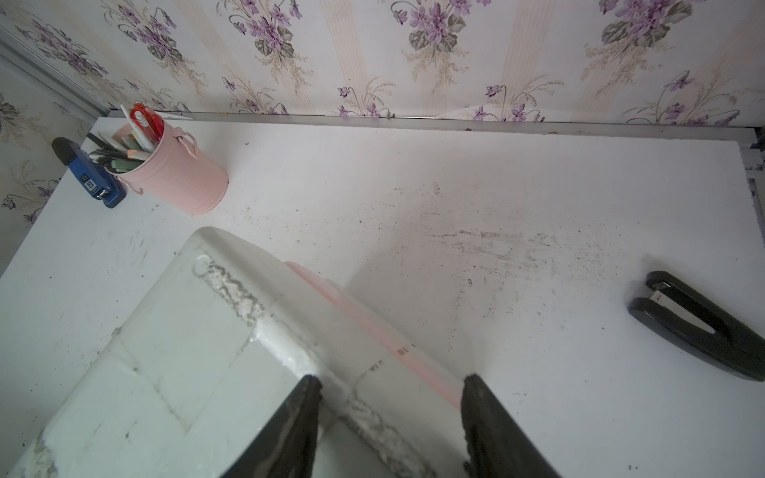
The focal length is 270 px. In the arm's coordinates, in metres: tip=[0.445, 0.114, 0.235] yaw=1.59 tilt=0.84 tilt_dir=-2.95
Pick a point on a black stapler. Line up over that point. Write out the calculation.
Black stapler: at (703, 327)
Spot straight below the gripper: (386, 390)
Offset right in the picture ≈ 0.272 m
Offset up in the picture ≈ 0.033 m
Picture right, in the arm's axes = (cos(yaw), sin(yaw)) = (cos(1.59), sin(1.59)) = (-0.019, 1.000)
Picture up, in the arm's axes = (-sin(yaw), cos(yaw)) = (-1.000, -0.019)
Move = offset right · picture right + offset up · picture up = 0.272 · (-0.019, 1.000) + 0.033 · (-1.000, -0.019) = (-0.038, 0.271) m
New position = tip + move = (0.445, 0.114) + (-0.038, 0.271) = (0.407, 0.385) m
Length of the move = √((-0.038)² + 0.271²) = 0.274 m
Lined up to begin with (within 0.02 m)? 0.274 ≥ 0.02, so no
